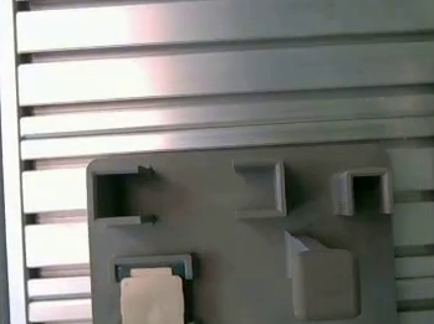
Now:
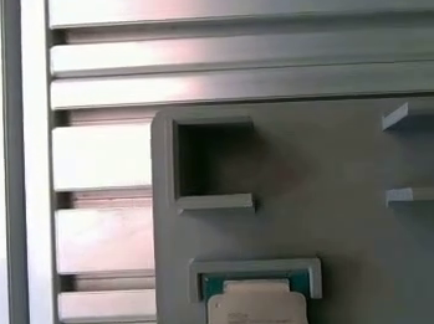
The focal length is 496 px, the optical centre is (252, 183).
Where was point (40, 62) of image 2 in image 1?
[13, 129]
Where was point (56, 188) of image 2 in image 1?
[25, 211]
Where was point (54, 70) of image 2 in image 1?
[23, 133]
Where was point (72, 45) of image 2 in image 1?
[35, 116]
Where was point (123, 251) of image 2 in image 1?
[72, 251]
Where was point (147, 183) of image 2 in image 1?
[84, 207]
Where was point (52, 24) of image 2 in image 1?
[21, 103]
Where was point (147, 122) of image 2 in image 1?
[85, 167]
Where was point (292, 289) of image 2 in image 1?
[173, 274]
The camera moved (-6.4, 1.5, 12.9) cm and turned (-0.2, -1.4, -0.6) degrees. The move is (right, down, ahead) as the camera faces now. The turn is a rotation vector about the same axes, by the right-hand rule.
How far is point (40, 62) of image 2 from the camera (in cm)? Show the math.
Same point in image 1: (13, 129)
Lens distortion: small
Corrected for the turn = (13, 129) rotated by (0.2, 1.4, 0.6) degrees = (28, 125)
Parallax in y = 125 − 62 = 63 px
Pixels from centre = 125 − 183 = -58 px
Depth = (focal length × move down − pixels from centre × move ahead) / parallax = (496 × 1.5 − (-58) × 12.9) / 63 = (744 − (-748.2)) / 63 = 1492.2 / 63 = 23.7 cm
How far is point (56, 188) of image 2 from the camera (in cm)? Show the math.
Same point in image 1: (25, 211)
Lens distortion: small
Corrected for the turn = (25, 211) rotated by (0.2, 1.4, 0.6) degrees = (39, 207)
Parallax in y = 207 − 188 = 19 px
Pixels from centre = 207 − 183 = 24 px
Depth = (focal length × move down − pixels from centre × move ahead) / parallax = (496 × 1.5 − 24 × 12.9) / 19 = (744 − 309.6) / 19 = 434.4 / 19 = 22.9 cm
